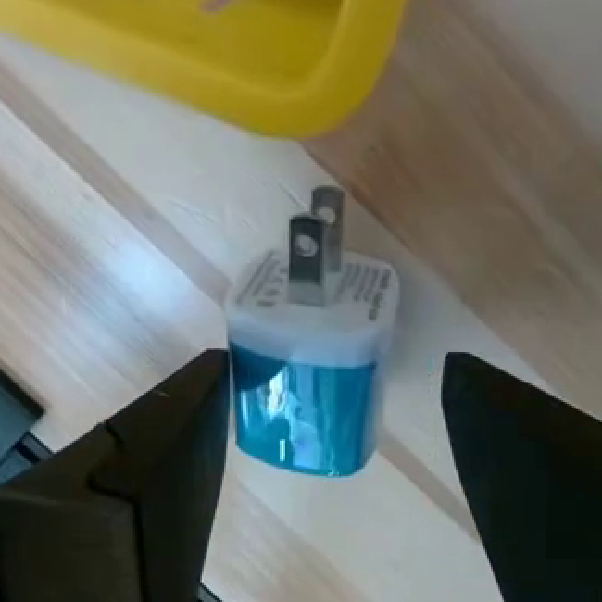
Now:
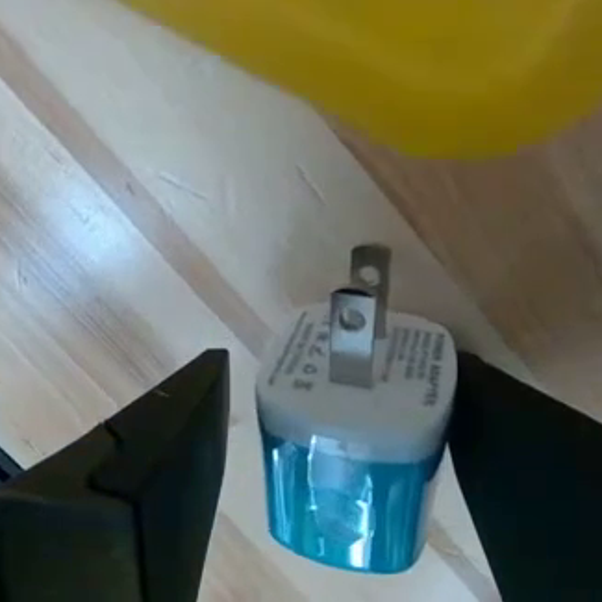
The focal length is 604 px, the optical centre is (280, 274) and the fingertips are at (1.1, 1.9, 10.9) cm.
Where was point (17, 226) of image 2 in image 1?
[62, 260]
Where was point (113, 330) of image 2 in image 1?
[154, 346]
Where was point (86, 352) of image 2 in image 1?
[133, 369]
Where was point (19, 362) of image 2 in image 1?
[75, 382]
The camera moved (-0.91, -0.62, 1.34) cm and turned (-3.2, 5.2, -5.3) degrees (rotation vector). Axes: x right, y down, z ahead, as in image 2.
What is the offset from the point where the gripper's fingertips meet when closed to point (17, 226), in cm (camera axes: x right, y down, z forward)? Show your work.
Same point in image 1: (62, 260)
Lens distortion: small
With the camera's turn undone = (62, 260) rotated by (3.2, -5.2, 5.3) degrees = (1, 201)
Parallax in y = 201 - 226 = -25 px
Pixels from centre = 201 - 274 = -73 px
Depth = (focal length · move down - pixels from centre · move ahead) / parallax = (604 · (-0.62) - (-73) · 1.34) / (-25) = (-374.48 - (-97.82)) / (-25) = -276.66 / (-25) = 11.1 cm
Right of the camera = (x - centre x) · depth / focal length = (17 - 280) · 11.1 / 604 = -4.8 cm
Down from the camera = (y - centre y) · depth / focal length = (226 - 274) · 11.1 / 604 = -0.9 cm
Offset = (right, down, depth) - fingertips = (-4.8, -0.9, 11.1) - (1.1, 1.9, 10.9) = (-5.9, -2.8, 0.2) cm
Would the fingertips close on that exact spot? no
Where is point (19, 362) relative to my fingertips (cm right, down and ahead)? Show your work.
Same point in image 1: (75, 382)
Lens distortion: small
With the camera's turn undone = (75, 382) rotated by (3.2, -5.2, 5.3) degrees = (6, 328)
Parallax in y = 328 - 362 = -34 px
Pixels from centre = 328 - 274 = 54 px
Depth = (focal length · move down - pixels from centre · move ahead) / parallax = (604 · (-0.62) - 54 · 1.34) / (-34) = (-374.48 - 72.36) / (-34) = -446.84 / (-34) = 13.1 cm
Right of the camera = (x - centre x) · depth / focal length = (19 - 280) · 13.1 / 604 = -5.7 cm
Down from the camera = (y - centre y) · depth / focal length = (362 - 274) · 13.1 / 604 = 1.9 cm
Offset = (right, down, depth) - fingertips = (-5.7, 1.9, 13.1) - (1.1, 1.9, 10.9) = (-6.8, 0.0, 2.2) cm
Would the fingertips close on that exact spot? no
